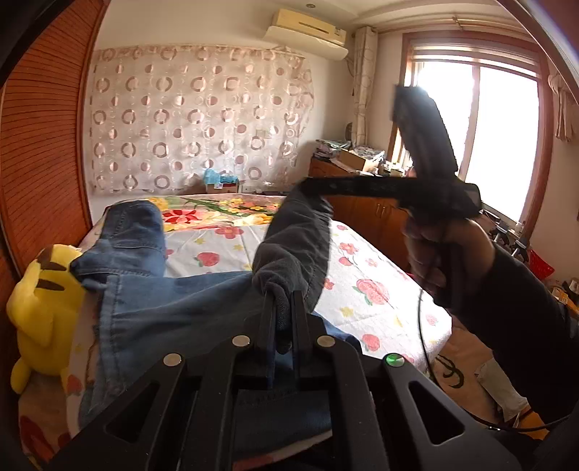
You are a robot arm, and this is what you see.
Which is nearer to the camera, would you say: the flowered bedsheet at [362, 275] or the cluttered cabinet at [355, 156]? It's the flowered bedsheet.
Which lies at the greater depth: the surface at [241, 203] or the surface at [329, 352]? Looks like the surface at [241, 203].
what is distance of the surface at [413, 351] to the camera Roughly 27.5 centimetres.
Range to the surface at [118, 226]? That's 36.8 centimetres.
